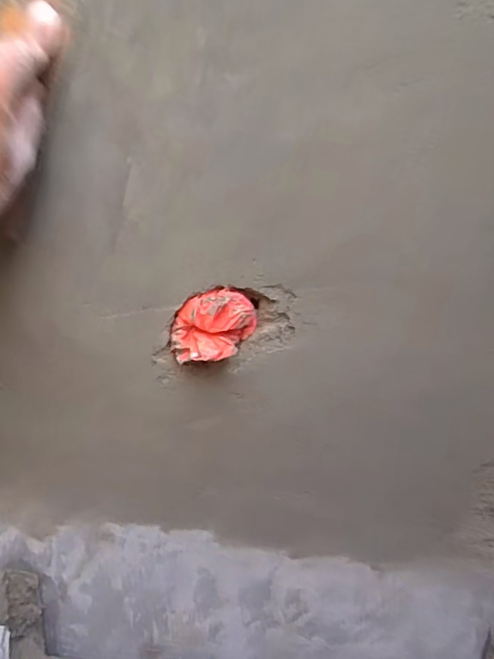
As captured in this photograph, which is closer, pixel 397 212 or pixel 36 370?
pixel 397 212

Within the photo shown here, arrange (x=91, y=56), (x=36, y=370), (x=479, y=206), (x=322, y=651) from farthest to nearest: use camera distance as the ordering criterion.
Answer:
(x=322, y=651)
(x=36, y=370)
(x=479, y=206)
(x=91, y=56)

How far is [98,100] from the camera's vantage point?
1.003ft

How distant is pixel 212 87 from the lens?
0.997ft

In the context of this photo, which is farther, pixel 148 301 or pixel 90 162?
pixel 148 301

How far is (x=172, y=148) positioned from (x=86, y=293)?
12.5 cm

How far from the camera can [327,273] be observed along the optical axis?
13.67 inches

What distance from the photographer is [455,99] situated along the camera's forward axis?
1.004 ft

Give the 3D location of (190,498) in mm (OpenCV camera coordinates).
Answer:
(-53, 154, 432)

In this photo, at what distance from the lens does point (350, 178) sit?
1.059 feet

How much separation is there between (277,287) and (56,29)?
0.219 metres

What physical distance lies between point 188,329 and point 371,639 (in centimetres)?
37.0

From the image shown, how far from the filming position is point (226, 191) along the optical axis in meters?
0.326

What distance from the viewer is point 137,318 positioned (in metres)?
0.365

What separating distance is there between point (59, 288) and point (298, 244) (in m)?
0.182

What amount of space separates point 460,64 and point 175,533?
16.79 inches

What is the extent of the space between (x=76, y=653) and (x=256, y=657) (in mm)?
201

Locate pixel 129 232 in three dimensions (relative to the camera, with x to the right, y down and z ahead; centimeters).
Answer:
(-8.6, -6.9, 33.8)

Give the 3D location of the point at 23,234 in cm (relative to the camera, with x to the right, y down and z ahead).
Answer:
(-16.6, -7.0, 33.7)

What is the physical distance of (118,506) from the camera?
44.1 cm

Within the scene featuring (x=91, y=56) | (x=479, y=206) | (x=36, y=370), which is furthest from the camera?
(x=36, y=370)

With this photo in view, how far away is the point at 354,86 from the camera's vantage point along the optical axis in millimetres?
305

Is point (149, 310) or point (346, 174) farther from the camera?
point (149, 310)
